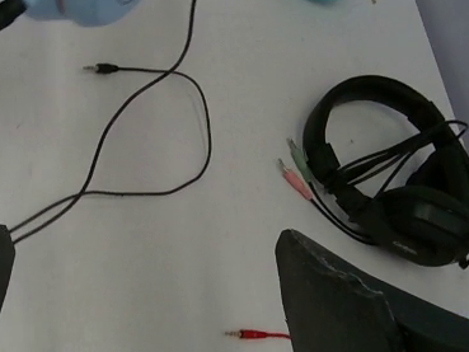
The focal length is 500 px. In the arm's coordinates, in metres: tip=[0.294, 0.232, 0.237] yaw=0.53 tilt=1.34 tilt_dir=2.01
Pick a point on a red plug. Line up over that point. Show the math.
Red plug: pixel (259, 334)
Going straight down, the gripper lands at: (31, 338)
Offset right in the image ≈ 0.176 m
Offset up in the image ≈ 0.013 m
Image right, in the arm's axes = (cos(yaw), sin(yaw)) = (cos(0.53), sin(0.53)) = (0.863, 0.506)
Image up, in the arm's axes = (-sin(yaw), cos(yaw)) = (-0.506, 0.863)
Move = offset right × image right + offset up × image up = 0.176 × (0.863, 0.506) + 0.013 × (-0.506, 0.863) = (0.145, 0.100) m
Goal = tip + move = (0.294, 0.232) + (0.145, 0.100) = (0.439, 0.332) m
Distance to move = √(0.145² + 0.100²) = 0.176 m
Lined up before moving (within 0.02 m)? 0.176 ≥ 0.02, so no
